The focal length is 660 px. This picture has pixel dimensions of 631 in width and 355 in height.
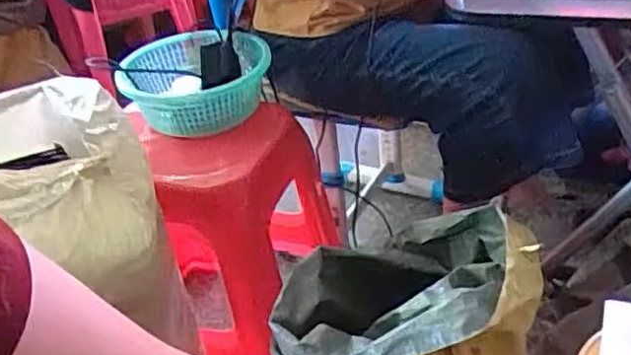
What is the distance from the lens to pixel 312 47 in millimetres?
1111

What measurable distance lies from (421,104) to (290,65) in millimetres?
242

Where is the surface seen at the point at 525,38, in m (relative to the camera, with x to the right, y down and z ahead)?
(0.310, -0.205, 0.967)

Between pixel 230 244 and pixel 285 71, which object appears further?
pixel 285 71

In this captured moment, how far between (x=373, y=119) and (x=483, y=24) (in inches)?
10.92

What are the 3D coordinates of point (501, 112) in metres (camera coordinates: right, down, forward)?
(0.304, -0.106, 1.071)

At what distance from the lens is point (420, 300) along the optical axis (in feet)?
2.489

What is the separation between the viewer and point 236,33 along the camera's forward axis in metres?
1.170

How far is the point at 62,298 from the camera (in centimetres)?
28.6

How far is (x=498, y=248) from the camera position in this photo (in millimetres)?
902

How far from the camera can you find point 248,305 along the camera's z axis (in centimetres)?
106.3

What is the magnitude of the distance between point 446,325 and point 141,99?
0.599m

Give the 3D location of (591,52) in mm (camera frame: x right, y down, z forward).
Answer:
(343, -155, 813)

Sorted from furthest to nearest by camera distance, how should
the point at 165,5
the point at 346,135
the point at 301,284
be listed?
1. the point at 165,5
2. the point at 346,135
3. the point at 301,284

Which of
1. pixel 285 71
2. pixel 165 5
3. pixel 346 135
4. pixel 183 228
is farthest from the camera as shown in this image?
pixel 165 5

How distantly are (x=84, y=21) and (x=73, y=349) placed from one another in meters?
2.289

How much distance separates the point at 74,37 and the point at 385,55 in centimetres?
177.1

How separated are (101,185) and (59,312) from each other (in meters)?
0.423

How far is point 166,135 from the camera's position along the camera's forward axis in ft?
3.395

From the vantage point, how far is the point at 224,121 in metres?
1.038

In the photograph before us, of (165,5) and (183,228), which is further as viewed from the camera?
(165,5)

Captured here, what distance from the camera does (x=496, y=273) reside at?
764mm

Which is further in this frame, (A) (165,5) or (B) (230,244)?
(A) (165,5)
